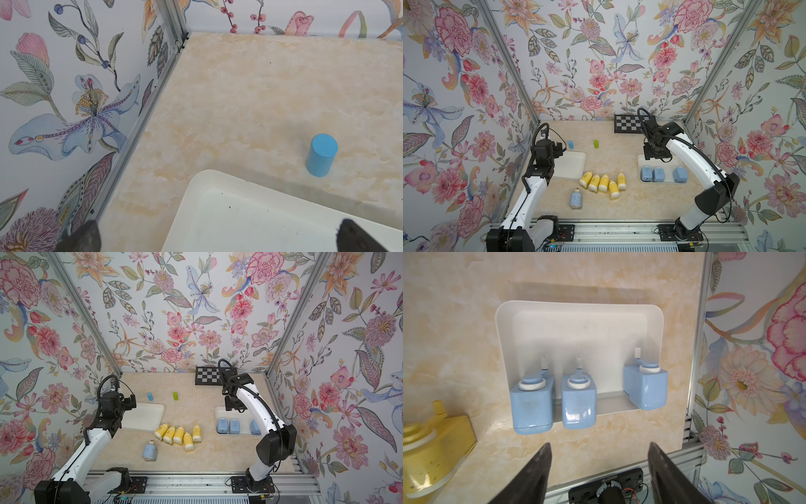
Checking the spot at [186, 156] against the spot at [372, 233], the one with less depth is the spot at [372, 233].
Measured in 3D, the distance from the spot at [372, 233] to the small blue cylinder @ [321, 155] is 9 centimeters.
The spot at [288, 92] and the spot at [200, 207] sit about 22 centimeters from each other.
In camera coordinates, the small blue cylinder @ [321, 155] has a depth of 28 centimeters.
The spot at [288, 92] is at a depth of 40 centimeters.
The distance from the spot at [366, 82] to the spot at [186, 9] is 39 centimeters.
